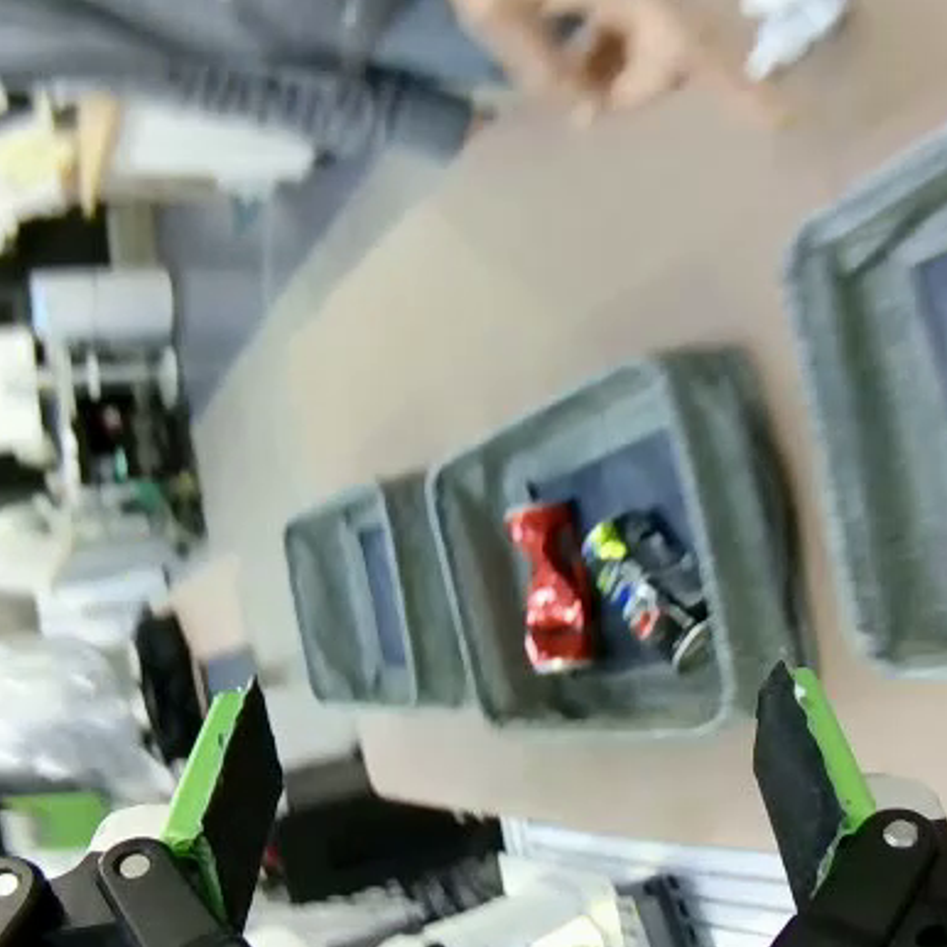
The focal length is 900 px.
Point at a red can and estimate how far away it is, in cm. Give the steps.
Pixel: (560, 629)
Opposite edges: (540, 503), (566, 670)
Apparent size = √((566 − 540)² + (670 − 503)²) = 169 px
True size ≈ 12.6 cm
Distance = focal length × true size / apparent size = 900 × 12.6 / 169 = 67.1 cm
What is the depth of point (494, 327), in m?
0.769
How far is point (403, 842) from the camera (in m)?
2.029
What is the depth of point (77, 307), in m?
5.223
